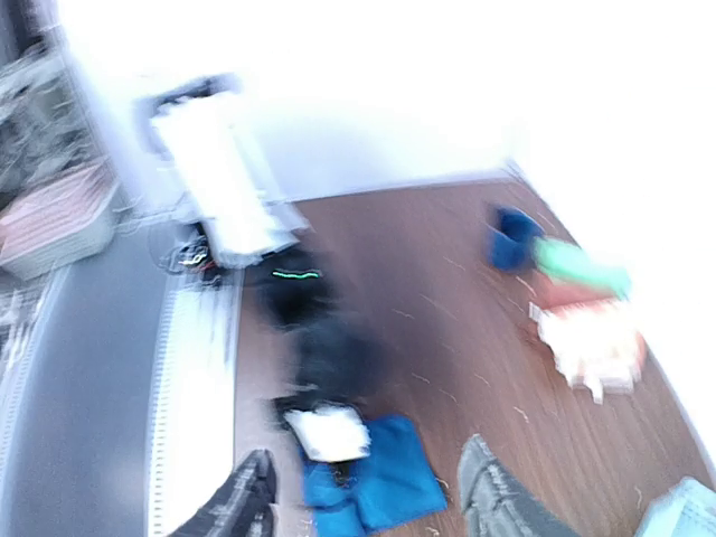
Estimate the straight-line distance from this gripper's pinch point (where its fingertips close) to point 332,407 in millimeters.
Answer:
305

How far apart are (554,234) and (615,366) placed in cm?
33.5

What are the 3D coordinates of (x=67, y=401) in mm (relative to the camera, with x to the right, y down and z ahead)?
(-521, 237, 497)

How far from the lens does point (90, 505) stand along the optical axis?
378 mm

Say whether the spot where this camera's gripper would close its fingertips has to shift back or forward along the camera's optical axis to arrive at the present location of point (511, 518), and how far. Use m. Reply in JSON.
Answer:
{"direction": "back", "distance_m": 0.031}

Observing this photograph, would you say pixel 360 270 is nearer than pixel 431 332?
No

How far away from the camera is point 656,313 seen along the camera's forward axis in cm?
53.3

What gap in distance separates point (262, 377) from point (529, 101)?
2.818ft

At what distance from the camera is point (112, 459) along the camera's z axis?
43.4cm

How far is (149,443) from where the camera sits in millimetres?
458

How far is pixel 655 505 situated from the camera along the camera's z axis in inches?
13.53

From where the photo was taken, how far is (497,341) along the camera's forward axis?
22.16 inches

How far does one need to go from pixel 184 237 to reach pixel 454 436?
0.675 meters

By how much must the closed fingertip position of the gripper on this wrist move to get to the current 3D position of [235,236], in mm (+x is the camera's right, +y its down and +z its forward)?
(-122, -83, 251)

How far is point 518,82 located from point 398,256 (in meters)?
0.555

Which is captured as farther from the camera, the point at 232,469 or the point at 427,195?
the point at 427,195

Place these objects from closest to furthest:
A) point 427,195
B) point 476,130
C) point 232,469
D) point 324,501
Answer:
point 324,501 < point 232,469 < point 427,195 < point 476,130

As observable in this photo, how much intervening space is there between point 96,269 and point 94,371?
293mm

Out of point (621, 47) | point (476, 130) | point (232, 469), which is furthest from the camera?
point (476, 130)

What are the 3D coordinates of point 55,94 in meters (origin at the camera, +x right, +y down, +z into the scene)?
(-0.705, -0.393, 0.605)

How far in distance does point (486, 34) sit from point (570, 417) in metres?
0.783

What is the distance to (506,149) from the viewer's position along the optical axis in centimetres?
95.5

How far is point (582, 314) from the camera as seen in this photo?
1.592ft

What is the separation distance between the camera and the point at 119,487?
15.94 inches

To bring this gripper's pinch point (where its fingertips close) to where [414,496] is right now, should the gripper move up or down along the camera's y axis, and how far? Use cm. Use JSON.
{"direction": "down", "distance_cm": 22.9}

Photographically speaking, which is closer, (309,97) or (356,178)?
(309,97)

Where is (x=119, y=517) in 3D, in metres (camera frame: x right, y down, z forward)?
(-0.343, 0.352, 0.373)
